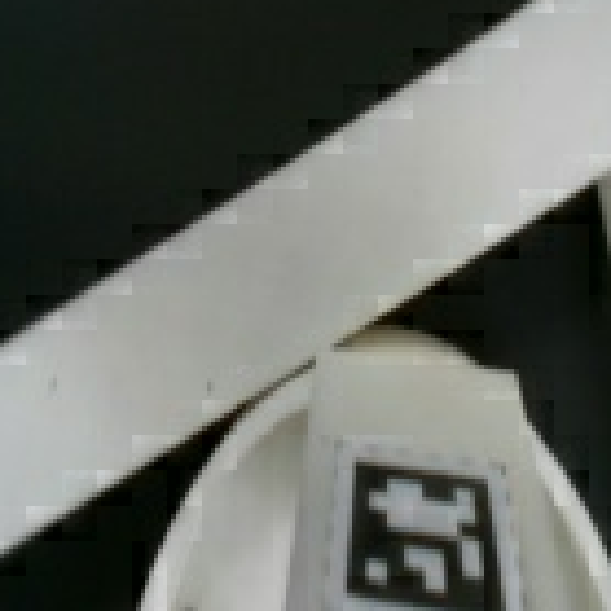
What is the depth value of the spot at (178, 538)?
About 132 millimeters.
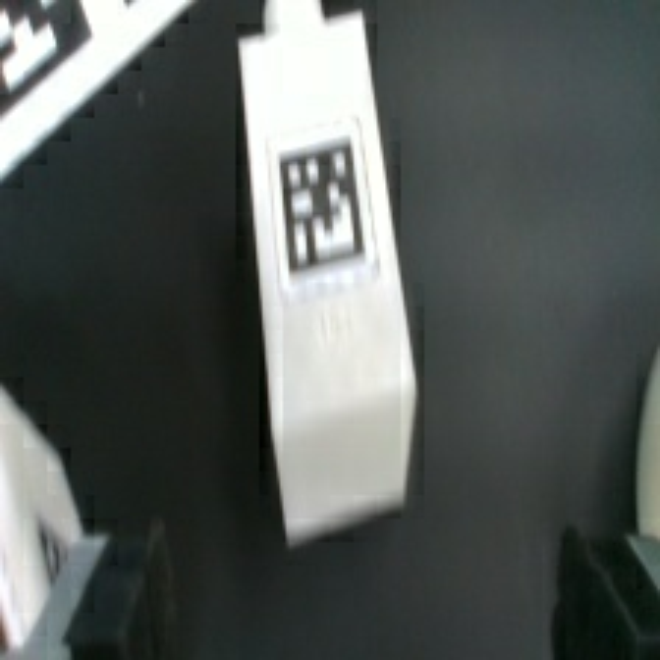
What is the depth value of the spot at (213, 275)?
About 152 millimeters.
